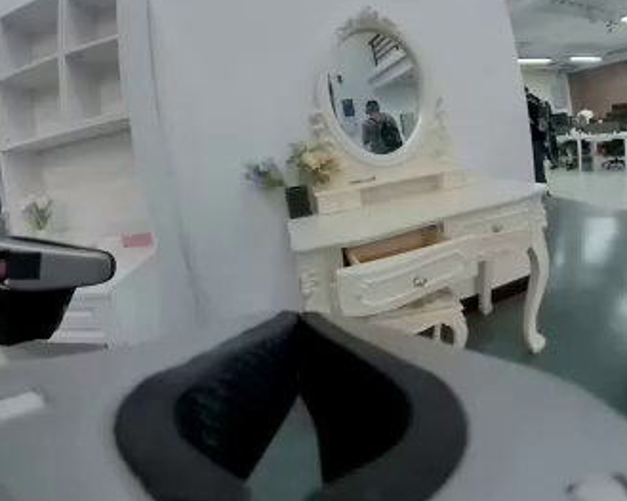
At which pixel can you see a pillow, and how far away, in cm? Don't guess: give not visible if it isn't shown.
not visible

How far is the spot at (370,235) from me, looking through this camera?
Approx. 87 cm.

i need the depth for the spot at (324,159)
Approx. 109 cm.

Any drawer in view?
Yes.

